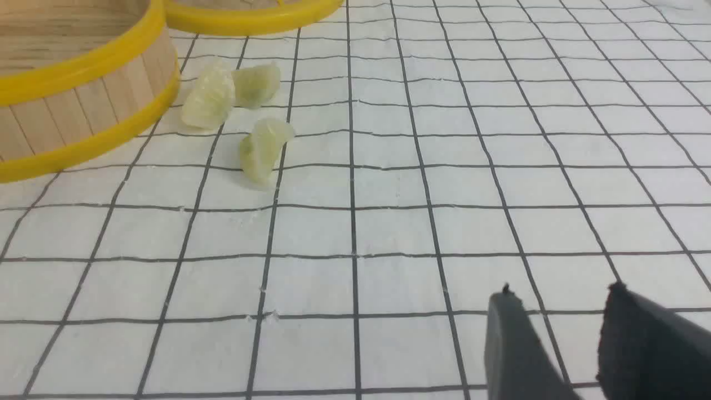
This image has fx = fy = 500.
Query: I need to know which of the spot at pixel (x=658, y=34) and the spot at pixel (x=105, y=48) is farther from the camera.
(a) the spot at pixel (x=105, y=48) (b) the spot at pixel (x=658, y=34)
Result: b
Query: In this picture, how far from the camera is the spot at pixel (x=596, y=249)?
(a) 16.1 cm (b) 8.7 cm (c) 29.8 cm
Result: c
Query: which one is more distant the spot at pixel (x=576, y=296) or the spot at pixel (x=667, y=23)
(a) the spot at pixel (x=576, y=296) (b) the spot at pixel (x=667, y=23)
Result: b
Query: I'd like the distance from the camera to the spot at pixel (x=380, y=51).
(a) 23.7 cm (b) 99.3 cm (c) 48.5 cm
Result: c
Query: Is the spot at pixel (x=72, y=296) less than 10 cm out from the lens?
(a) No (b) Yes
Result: a
